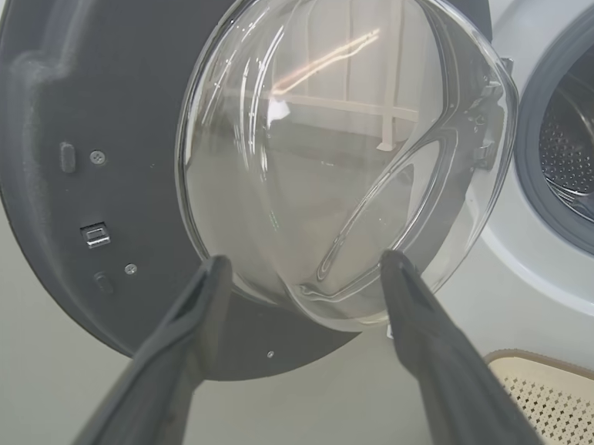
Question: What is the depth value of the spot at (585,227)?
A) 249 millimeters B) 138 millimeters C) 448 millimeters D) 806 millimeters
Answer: C) 448 millimeters

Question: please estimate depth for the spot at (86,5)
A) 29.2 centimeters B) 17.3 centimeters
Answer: B) 17.3 centimeters

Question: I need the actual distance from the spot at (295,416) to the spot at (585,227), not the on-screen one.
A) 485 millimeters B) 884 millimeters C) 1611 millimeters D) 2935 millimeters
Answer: A) 485 millimeters

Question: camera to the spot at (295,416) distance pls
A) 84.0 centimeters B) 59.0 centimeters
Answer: B) 59.0 centimeters

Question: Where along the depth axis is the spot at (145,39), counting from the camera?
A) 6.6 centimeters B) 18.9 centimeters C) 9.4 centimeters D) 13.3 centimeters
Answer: B) 18.9 centimeters

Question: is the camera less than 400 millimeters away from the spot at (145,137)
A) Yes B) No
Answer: A) Yes

